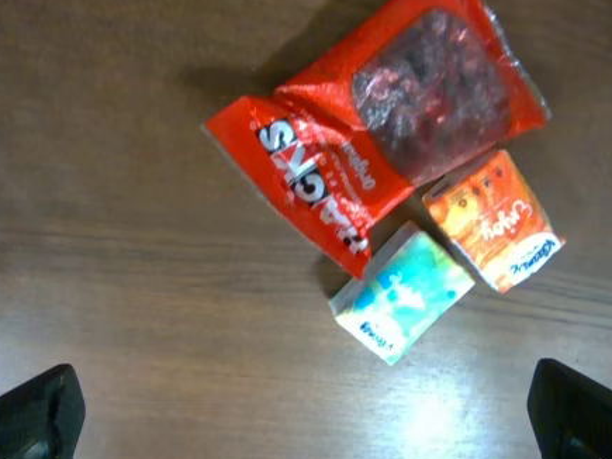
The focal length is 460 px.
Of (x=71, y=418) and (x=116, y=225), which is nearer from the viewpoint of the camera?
(x=71, y=418)

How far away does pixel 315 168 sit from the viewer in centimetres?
24.5

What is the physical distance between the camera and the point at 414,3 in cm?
22.7

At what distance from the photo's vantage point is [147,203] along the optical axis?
267 mm

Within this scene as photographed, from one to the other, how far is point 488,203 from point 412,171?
0.172 feet

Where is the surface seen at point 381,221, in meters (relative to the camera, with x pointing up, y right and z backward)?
(0.005, 0.047, -0.285)

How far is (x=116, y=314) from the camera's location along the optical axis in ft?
0.94

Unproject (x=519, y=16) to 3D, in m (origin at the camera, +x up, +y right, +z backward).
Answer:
(0.122, 0.122, -0.258)

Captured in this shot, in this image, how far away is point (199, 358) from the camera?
0.30m

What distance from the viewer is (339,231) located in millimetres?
251

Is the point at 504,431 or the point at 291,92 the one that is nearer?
the point at 291,92

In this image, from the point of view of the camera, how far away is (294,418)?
32.2 cm

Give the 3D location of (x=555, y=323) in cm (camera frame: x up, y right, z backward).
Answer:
(-6.6, 17.6, -32.1)

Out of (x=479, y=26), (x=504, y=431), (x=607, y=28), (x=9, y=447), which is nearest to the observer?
(x=9, y=447)

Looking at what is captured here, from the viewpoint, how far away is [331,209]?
0.808 feet

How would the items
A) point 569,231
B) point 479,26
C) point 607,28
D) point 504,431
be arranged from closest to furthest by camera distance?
1. point 479,26
2. point 607,28
3. point 569,231
4. point 504,431

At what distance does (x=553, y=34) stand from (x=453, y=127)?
0.310ft

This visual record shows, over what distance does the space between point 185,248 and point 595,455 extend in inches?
9.29

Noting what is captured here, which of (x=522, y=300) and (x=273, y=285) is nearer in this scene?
(x=273, y=285)

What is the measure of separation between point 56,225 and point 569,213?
319mm

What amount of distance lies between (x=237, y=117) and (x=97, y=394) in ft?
0.68

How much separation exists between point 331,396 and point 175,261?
14.3 centimetres

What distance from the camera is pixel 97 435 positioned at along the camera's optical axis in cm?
31.0
